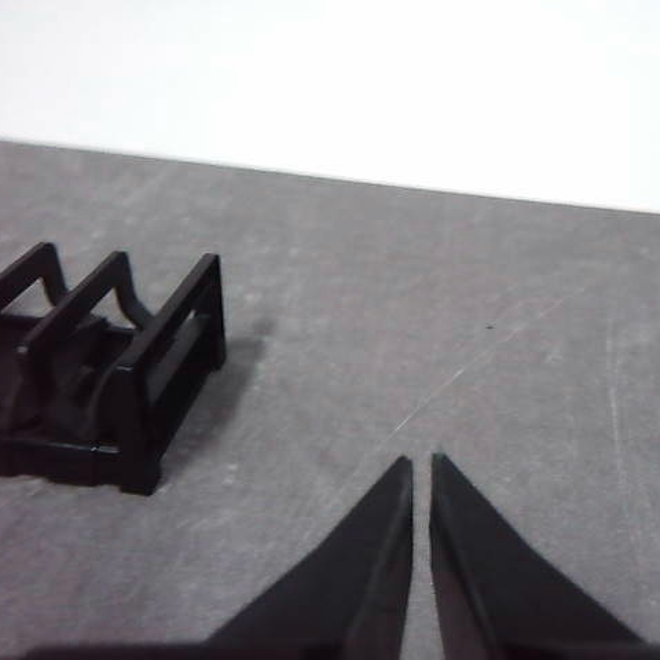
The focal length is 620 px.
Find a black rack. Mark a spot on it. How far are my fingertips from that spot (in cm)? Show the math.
Where the fingertips would meet: pixel (424, 476), depth: about 12.3 cm
Black rack: pixel (80, 399), depth: about 31.8 cm
Ahead = object depth - fingertip depth = 31.8 - 12.3 = 19.5 cm
Right of the fingertips: about -17.4 cm
Down from the fingertips: about 0.7 cm
Straight-line distance = sqrt(ahead^2 + right^2 + down^2) = sqrt(19.5^2 + (-17.4)^2 + 0.7^2) = 26.1 cm
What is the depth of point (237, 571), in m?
0.28
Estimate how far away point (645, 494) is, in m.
0.35
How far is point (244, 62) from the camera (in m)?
0.66
